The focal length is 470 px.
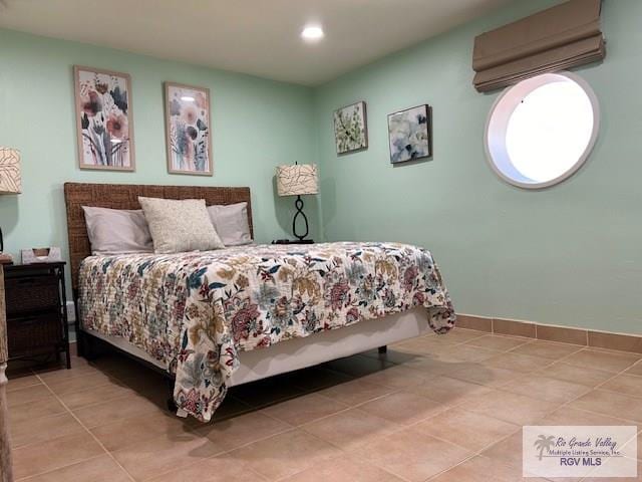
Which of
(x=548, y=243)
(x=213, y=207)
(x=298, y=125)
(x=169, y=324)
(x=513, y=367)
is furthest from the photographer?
(x=298, y=125)

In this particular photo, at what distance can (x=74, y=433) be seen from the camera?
2035mm

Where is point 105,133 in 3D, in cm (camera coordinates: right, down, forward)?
(-168, -84, 369)

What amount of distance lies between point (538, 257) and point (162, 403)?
8.34ft

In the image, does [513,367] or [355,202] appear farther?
[355,202]

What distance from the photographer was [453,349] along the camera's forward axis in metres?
3.12

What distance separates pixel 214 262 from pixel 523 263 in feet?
7.53

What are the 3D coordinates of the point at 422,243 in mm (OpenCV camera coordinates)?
(864, 21, 4023)

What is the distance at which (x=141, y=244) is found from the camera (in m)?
3.50

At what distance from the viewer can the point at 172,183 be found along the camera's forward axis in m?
4.05

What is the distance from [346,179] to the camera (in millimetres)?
4707

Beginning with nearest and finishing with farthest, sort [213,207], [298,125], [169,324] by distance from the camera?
[169,324] < [213,207] < [298,125]

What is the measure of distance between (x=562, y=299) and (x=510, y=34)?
1.82 meters

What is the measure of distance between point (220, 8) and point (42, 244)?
2072 mm

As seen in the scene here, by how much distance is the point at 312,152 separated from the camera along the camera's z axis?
504 centimetres

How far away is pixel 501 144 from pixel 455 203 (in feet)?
1.80

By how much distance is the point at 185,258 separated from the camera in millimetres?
2324

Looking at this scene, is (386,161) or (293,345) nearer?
(293,345)

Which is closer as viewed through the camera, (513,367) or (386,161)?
(513,367)

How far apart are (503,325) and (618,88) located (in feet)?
5.62

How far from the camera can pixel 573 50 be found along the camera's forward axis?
2.91 meters

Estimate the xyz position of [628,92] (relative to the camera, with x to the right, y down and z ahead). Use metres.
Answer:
(1.80, -0.86, 2.77)

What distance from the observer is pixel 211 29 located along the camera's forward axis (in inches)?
136
